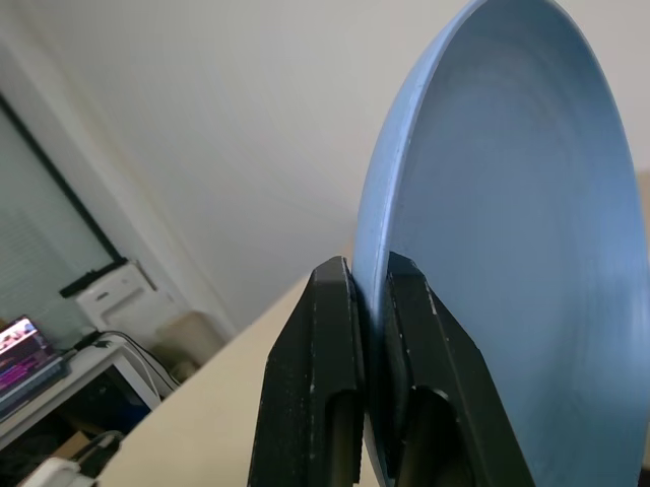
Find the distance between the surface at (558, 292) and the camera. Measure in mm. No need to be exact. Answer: 182 mm
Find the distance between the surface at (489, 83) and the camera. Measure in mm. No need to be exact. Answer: 137 mm
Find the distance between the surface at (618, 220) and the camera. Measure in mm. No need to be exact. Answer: 186 mm
